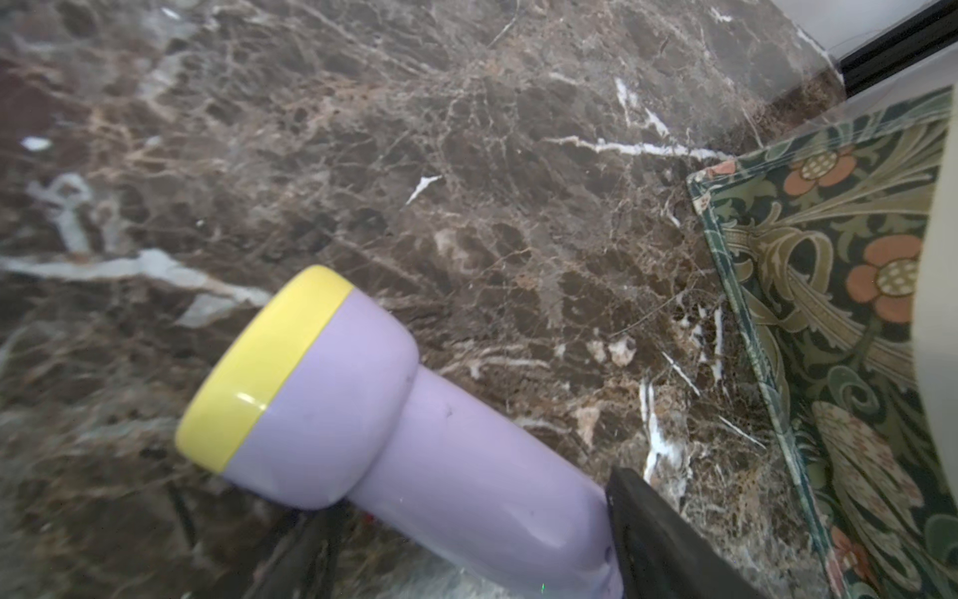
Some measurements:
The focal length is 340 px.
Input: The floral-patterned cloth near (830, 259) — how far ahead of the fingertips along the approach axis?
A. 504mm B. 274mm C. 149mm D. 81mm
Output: D
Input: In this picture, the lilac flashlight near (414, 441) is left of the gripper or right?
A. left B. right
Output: A
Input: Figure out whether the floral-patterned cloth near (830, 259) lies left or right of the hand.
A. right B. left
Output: A
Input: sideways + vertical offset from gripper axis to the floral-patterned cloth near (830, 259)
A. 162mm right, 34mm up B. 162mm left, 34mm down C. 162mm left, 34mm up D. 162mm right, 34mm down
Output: A
